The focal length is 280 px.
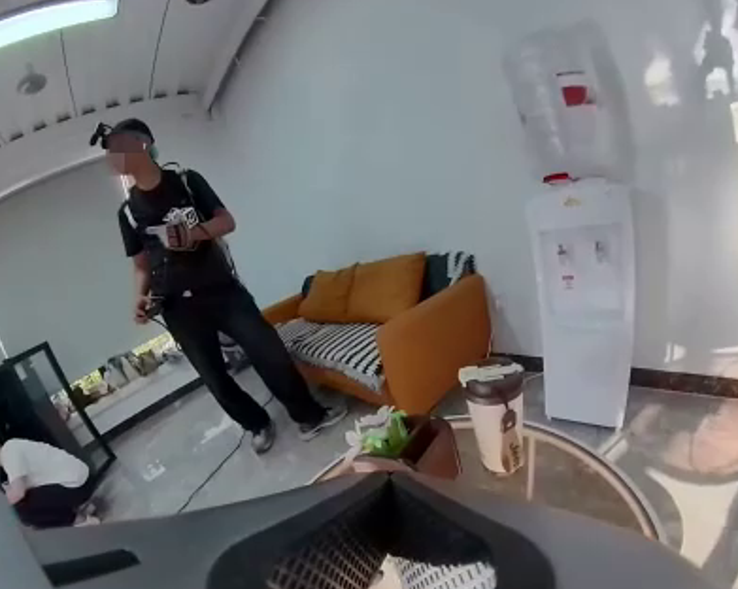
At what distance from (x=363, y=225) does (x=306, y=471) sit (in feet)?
4.511

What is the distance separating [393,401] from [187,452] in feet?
4.865

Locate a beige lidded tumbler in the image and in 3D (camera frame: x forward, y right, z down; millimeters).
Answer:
[497, 418], at (327, 168, 160)

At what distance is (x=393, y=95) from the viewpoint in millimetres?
1281

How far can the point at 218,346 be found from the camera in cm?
135.3

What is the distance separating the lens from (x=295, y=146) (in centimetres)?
194.7

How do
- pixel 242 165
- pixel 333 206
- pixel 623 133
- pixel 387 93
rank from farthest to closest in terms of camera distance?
pixel 242 165 → pixel 333 206 → pixel 387 93 → pixel 623 133

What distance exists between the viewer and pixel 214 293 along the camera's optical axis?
1236 millimetres

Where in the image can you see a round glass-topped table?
[574,471]

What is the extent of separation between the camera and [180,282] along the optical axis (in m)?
1.160

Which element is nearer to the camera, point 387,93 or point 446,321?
point 446,321

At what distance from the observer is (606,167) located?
65.5 cm

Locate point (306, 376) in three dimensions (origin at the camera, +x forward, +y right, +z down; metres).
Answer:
(1.563, -0.360, 0.459)

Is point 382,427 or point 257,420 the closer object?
point 382,427

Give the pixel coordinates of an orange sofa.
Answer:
(395, 333)

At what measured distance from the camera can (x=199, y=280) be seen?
3.924 ft

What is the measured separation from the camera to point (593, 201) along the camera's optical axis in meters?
0.628

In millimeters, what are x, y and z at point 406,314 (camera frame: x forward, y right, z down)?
(1032, 137, 71)

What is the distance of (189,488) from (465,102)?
226.7 centimetres

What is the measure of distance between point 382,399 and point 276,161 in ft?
6.586
